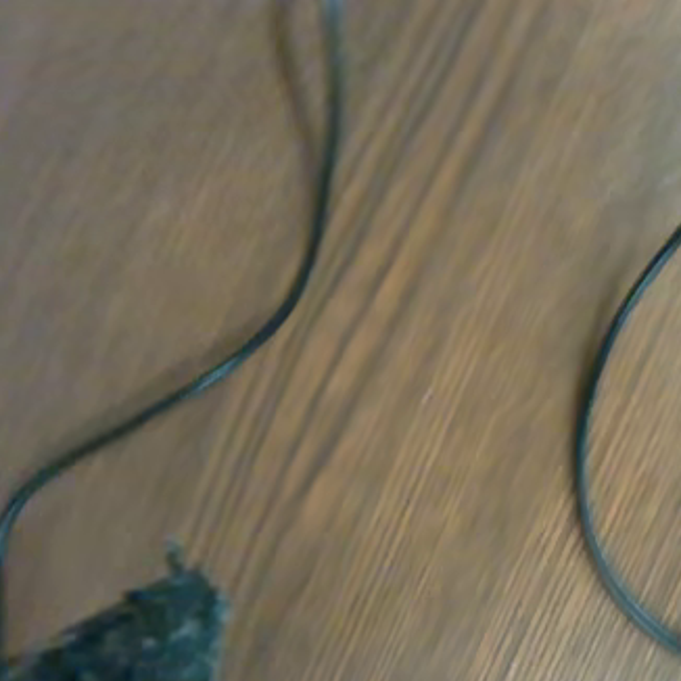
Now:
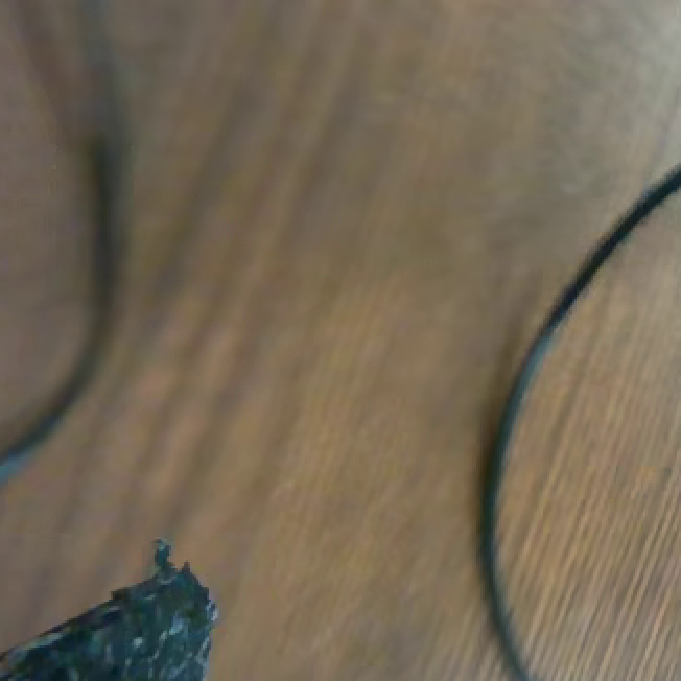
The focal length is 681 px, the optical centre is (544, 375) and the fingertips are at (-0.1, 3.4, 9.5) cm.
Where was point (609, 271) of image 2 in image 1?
out of view
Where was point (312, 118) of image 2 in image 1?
[474, 121]
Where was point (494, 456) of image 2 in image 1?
[591, 381]
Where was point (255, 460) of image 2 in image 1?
[411, 372]
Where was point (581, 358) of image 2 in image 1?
[662, 313]
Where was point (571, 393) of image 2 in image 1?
[652, 340]
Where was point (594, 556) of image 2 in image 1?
[660, 468]
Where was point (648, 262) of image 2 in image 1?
out of view
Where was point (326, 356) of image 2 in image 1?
[469, 298]
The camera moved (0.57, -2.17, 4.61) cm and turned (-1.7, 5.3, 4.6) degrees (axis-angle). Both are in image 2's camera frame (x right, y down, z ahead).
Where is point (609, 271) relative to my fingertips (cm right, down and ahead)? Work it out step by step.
In image 1: out of view, so can't triangulate
Depth ≈ 15.2 cm
Right of the camera = (x − centre x) × depth / focal length = (609 − 544) × 15.2 / 681 = 1.5 cm
Down from the camera = (y − centre y) × depth / focal length = (271 − 375) × 15.2 / 681 = -2.3 cm
From the fingertips = (right, down, depth) − fingertips = (1.5, -2.3, 15.2) − (-0.1, 3.4, 9.5) = (1.6, -5.7, 5.7) cm
Between the fingers? no
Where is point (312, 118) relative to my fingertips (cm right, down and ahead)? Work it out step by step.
In image 1: (474, 121)
Lens distortion: small
Corrected for the turn = (474, 121) rotated by (1.7, -5.3, -4.6) degrees = (387, 103)
Disparity in x = 387 − 312 = 75 px
Pixels from centre = 387 − 544 = -157 px
Depth = (focal length × move right − pixels from centre × move ahead) / disparity = (681 × 0.57 − (-157) × 4.61) / 75 = (388.17 − (-723.77)) / 75 = 1111.94 / 75 = 14.8 cm
Right of the camera = (x − centre x) × depth / focal length = (312 − 544) × 14.8 / 681 = -5.0 cm
Down from the camera = (y − centre y) × depth / focal length = (118 − 375) × 14.8 / 681 = -5.6 cm
From the fingertips = (right, down, depth) − fingertips = (-5.0, -5.6, 14.8) − (-0.1, 3.4, 9.5) = (-4.9, -9.0, 5.3) cm
Between the fingers? no
